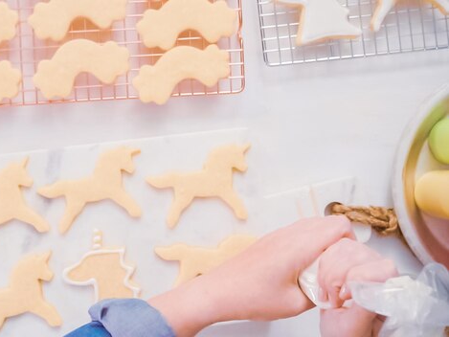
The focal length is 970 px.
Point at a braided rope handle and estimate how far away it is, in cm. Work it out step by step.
Position in the image: (370, 216)
Edge pixels: (332, 206), (398, 224)
Span in the image = √((398 − 332)² + (224 − 206)²) = 68 px
Actual span ≈ 6.7 cm
Distance from the camera = focal length × actual span / span in the image = 970 × 6.7 / 68 = 95.6 cm
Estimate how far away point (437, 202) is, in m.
0.90
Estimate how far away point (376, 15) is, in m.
0.95
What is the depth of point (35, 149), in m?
0.96
